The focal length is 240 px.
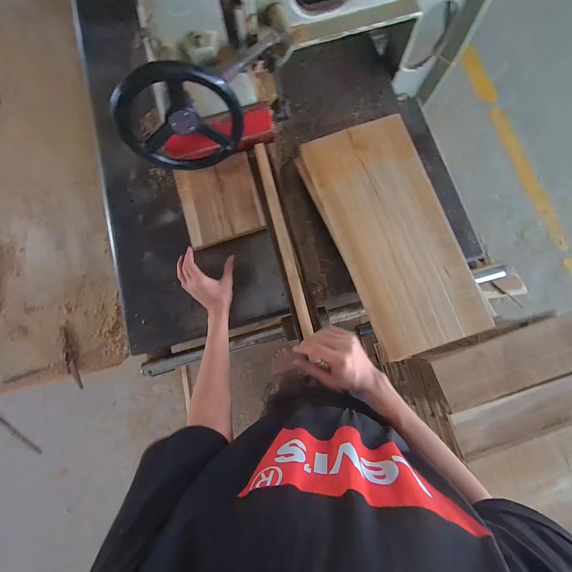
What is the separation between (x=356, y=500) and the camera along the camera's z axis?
20.7cm

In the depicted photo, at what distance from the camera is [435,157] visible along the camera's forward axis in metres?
0.618

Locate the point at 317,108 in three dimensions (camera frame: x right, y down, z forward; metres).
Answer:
(0.086, -0.480, 0.661)

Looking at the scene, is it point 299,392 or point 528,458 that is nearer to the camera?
point 299,392

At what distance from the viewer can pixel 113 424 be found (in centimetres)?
135.4

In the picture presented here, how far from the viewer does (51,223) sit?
0.672m

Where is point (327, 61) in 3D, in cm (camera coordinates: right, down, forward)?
(11.3, -61.7, 66.9)

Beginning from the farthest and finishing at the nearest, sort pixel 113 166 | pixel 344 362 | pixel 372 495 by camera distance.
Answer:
pixel 113 166
pixel 344 362
pixel 372 495

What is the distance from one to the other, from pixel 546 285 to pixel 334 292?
63.85 inches

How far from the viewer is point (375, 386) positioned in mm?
416

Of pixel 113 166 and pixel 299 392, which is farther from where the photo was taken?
pixel 113 166

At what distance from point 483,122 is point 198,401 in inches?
81.52

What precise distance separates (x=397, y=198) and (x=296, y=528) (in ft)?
1.895

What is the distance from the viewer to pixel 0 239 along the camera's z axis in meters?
0.658

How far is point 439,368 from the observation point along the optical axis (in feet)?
2.412

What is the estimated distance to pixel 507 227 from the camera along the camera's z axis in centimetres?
143.7

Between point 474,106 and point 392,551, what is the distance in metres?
2.118

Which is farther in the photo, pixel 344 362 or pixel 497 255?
pixel 497 255

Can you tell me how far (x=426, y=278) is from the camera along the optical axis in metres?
0.519

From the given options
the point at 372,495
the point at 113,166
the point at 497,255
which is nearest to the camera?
the point at 372,495

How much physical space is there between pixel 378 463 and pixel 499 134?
1.930 m

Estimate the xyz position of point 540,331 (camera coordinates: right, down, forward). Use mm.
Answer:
(781, 139, 748)

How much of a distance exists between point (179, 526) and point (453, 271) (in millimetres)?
582
